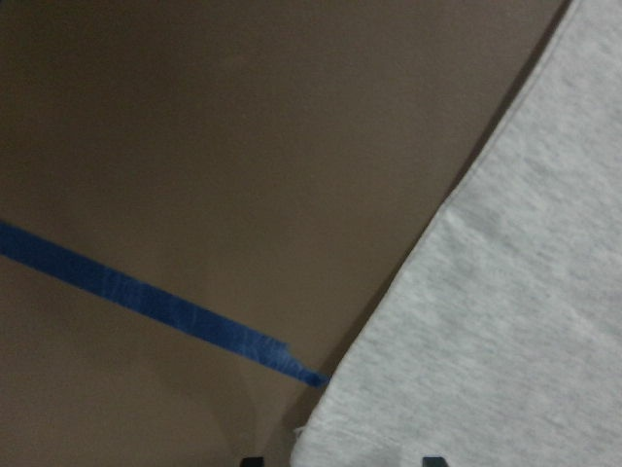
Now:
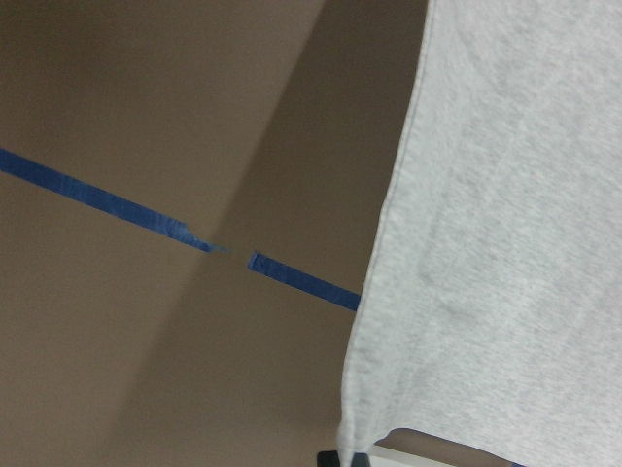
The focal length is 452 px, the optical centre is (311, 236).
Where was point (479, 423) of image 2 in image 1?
out of view
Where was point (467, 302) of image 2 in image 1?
out of view
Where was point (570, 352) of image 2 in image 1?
out of view
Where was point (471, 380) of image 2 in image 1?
out of view
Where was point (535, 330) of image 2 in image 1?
out of view
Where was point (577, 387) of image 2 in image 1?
out of view
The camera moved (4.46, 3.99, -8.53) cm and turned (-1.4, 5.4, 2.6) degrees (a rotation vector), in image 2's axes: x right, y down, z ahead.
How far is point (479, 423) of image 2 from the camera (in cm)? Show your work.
In image 1: out of view, so can't triangulate
Depth by eye ≈ 26.4 cm
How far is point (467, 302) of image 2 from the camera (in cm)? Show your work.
In image 1: out of view, so can't triangulate
Depth by eye ≈ 24.7 cm
